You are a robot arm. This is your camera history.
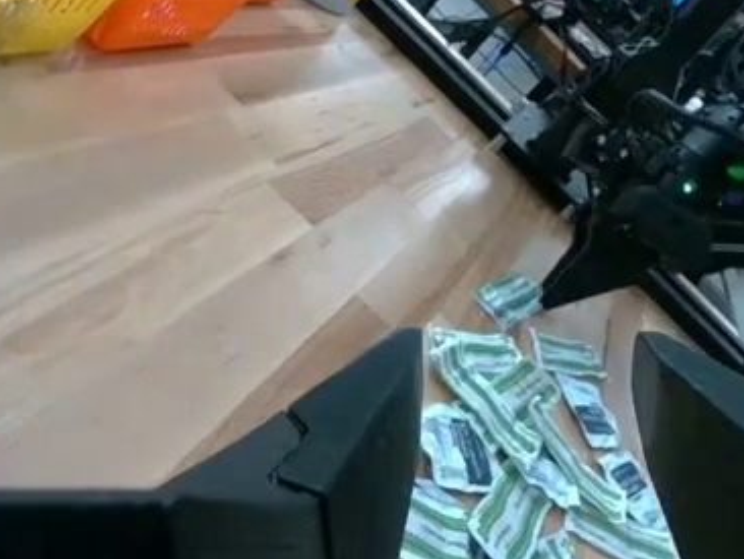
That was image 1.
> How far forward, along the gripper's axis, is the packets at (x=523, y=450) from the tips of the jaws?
The packets at (x=523, y=450): 8.3 inches.
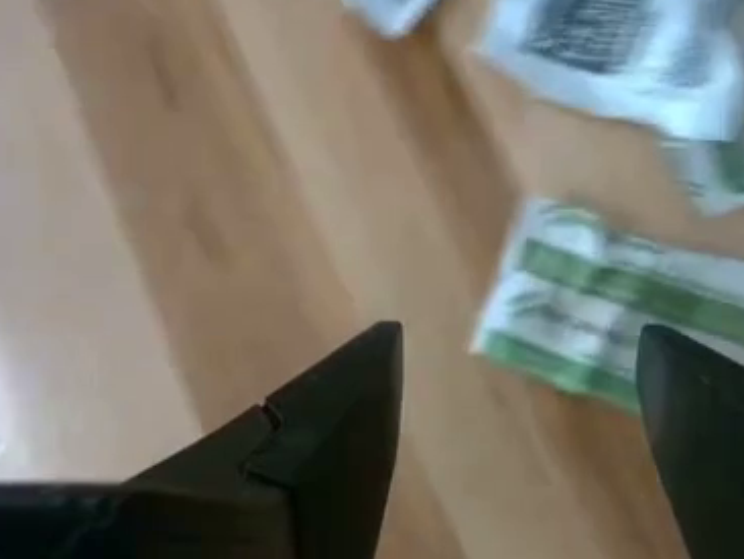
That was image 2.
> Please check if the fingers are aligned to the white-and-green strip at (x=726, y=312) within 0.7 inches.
no
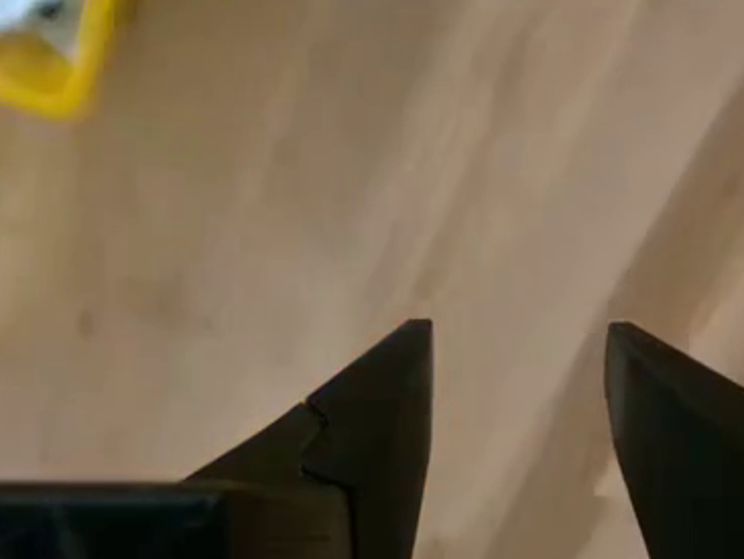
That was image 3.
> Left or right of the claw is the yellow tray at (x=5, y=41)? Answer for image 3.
I'm going with left.
